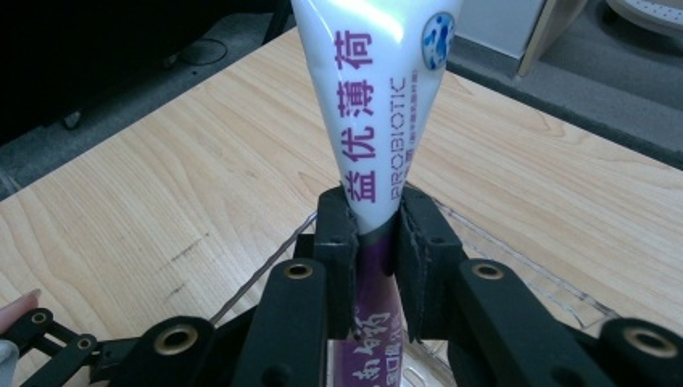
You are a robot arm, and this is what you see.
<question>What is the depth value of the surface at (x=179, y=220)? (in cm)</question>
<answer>The surface at (x=179, y=220) sits 25.3 centimetres from the camera.</answer>
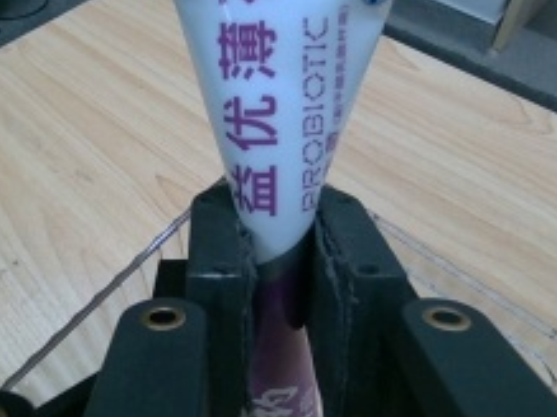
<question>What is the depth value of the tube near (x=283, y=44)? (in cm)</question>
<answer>The tube near (x=283, y=44) sits 7.2 centimetres from the camera.</answer>
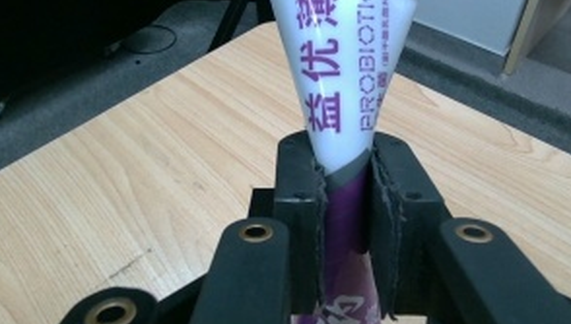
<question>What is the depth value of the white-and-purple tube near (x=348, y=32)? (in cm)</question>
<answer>The white-and-purple tube near (x=348, y=32) sits 7.5 centimetres from the camera.</answer>
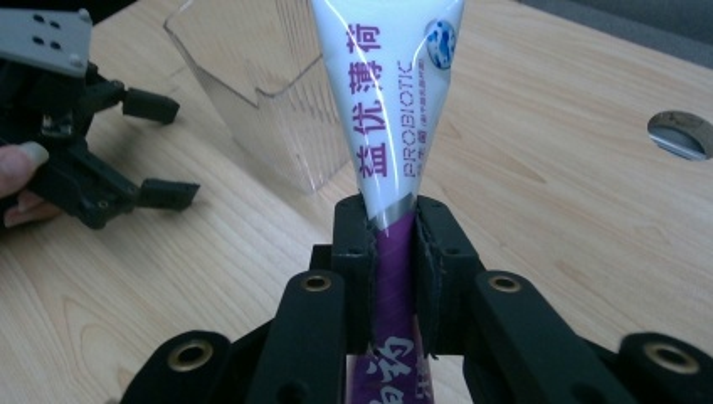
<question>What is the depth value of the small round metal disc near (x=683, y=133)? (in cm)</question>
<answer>The small round metal disc near (x=683, y=133) sits 29.4 centimetres from the camera.</answer>
